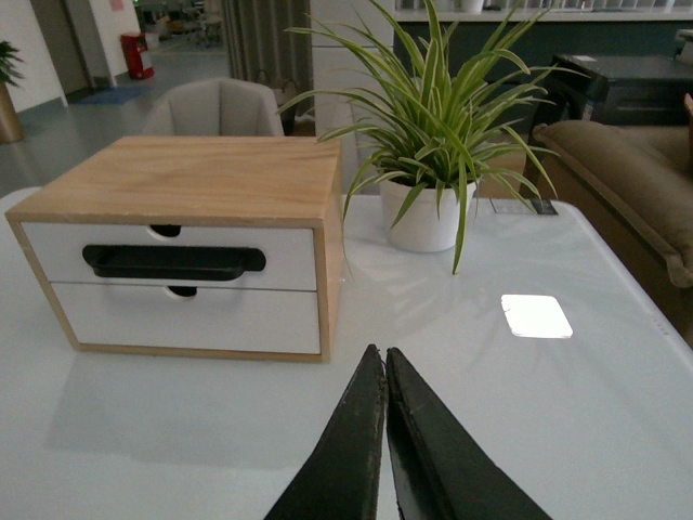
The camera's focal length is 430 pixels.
Prompt: The brown sofa at pixel (616,172) or the spot at (120,244): which one is nearer the camera? Use a full sentence.
Response: Comparing the brown sofa at pixel (616,172) and the spot at (120,244), the smaller distance from the camera belongs to the spot at (120,244).

Prompt: Is the spot at (620,145) less than 99 cm from the camera?
Response: No.

Prompt: Tell me the distance between the camera and the spot at (439,62). Use a full sentence.
Response: The camera is separated from the spot at (439,62) by 61.4 cm.

Prompt: What distance separates the spot at (631,351) from the camera? Use a full sentence.
Response: The z-distance from the camera to the spot at (631,351) is 56.8 cm.

Prompt: Check which of the spot at (230,497) and the spot at (652,354) is farther from the camera. Use a full sentence.
Response: Of the spot at (230,497) and the spot at (652,354), the camera is farther from the spot at (652,354).

